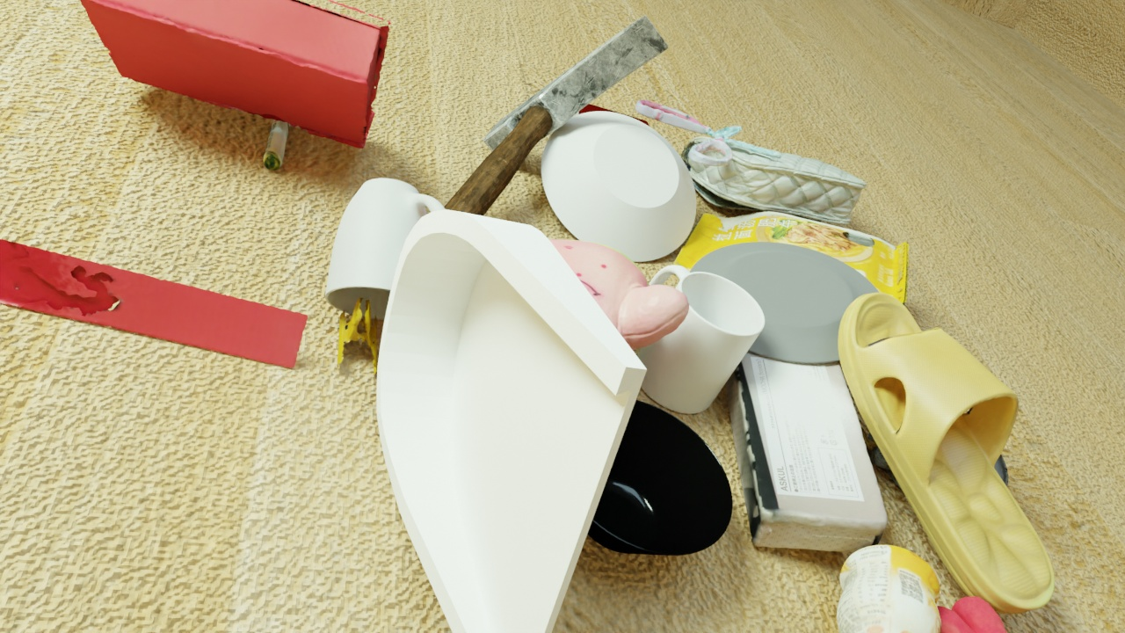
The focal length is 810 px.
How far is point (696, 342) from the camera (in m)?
0.63
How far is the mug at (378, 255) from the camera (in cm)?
57.7
